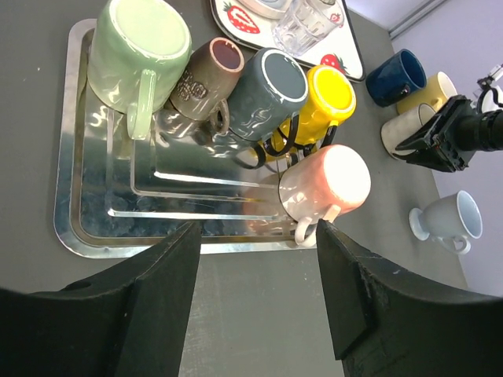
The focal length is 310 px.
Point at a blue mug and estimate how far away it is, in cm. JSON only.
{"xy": [399, 76], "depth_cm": 59.3}
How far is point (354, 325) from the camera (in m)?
0.090
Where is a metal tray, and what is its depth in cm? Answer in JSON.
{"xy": [86, 236], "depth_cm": 27.3}
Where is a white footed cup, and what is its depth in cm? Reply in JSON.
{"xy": [448, 221], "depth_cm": 53.2}
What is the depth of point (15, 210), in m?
0.252
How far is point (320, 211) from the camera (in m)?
0.372
